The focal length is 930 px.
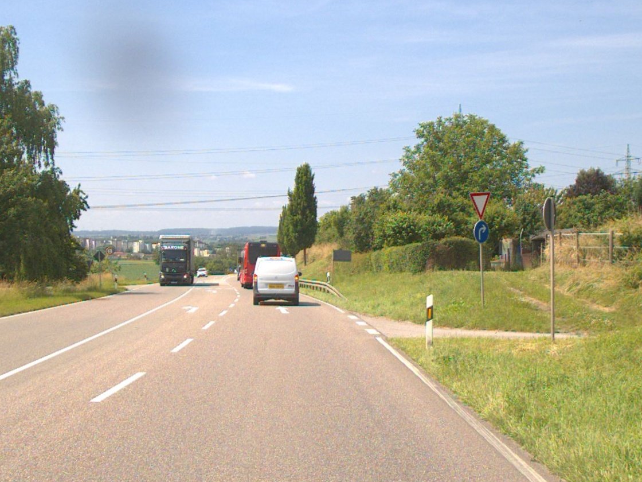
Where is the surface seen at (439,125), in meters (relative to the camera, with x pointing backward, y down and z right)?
(-76.49, -9.03, 9.72)

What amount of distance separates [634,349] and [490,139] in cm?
6140

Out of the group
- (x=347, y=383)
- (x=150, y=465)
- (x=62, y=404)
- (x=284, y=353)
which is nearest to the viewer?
(x=150, y=465)

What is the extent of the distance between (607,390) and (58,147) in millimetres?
47766

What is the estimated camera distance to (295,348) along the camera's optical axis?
17796mm

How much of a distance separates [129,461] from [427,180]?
69.9 metres

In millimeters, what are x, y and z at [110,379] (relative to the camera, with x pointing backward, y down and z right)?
(-12614, 1812, -2896)

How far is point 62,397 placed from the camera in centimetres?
1080

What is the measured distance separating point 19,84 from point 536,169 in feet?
136

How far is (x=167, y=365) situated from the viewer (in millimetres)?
14457

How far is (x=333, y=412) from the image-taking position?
387 inches

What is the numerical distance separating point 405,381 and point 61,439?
19.1 ft

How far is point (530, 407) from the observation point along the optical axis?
9.07 m

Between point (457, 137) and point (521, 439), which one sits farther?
point (457, 137)

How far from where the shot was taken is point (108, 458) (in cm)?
738

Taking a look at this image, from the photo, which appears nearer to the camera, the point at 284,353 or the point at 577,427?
the point at 577,427

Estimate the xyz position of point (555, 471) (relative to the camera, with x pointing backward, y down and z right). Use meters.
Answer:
(-7.10, 1.69, 1.80)

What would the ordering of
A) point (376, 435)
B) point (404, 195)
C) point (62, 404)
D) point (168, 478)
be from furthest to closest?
point (404, 195) → point (62, 404) → point (376, 435) → point (168, 478)

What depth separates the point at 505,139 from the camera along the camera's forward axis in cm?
7627

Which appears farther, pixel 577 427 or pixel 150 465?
pixel 577 427

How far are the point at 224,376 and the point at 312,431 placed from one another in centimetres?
462

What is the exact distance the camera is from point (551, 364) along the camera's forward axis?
14282 millimetres

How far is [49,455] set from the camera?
24.6 feet
